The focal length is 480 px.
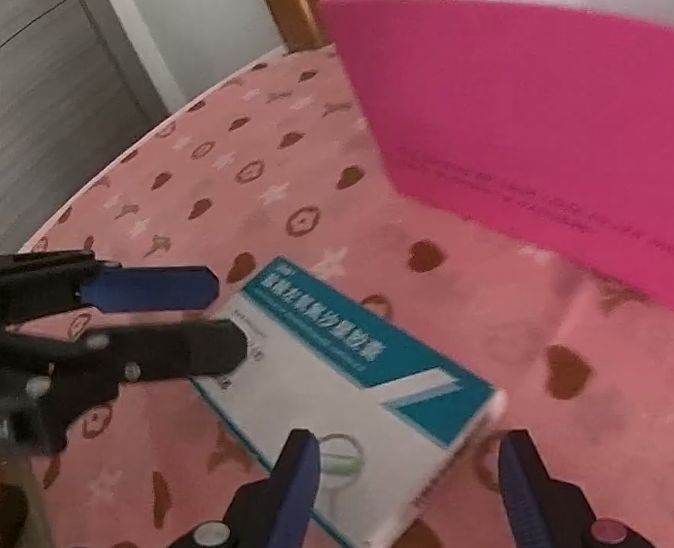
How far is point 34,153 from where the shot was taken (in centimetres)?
112.4

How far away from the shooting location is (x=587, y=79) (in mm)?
103

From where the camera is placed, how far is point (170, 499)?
15.8 cm

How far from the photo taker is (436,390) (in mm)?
134

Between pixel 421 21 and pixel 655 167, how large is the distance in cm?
8.2

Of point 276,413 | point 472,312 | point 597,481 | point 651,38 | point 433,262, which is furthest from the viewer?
point 433,262

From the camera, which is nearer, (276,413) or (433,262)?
(276,413)

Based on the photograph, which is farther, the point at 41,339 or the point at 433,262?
the point at 433,262

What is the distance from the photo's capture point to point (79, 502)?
0.562 ft

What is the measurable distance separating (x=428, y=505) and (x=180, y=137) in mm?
362

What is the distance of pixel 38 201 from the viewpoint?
1.181m

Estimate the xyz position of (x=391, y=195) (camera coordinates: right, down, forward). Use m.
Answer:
(0.026, -0.039, 0.233)

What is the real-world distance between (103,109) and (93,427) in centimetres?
128.4

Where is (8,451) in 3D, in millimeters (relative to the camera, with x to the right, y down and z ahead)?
(-83, 40, 91)

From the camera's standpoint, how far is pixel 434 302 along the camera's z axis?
180mm

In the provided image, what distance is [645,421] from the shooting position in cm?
11.8

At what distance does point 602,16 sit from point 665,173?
46mm

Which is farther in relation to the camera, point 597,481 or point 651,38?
point 597,481

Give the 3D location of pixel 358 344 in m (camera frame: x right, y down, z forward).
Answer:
(0.007, 0.023, 0.156)

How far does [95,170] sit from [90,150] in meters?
0.064

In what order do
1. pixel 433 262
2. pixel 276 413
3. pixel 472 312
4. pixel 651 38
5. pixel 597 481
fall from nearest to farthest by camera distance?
pixel 651 38, pixel 597 481, pixel 276 413, pixel 472 312, pixel 433 262

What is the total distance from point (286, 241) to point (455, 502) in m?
0.152

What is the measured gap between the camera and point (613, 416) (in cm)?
12.4
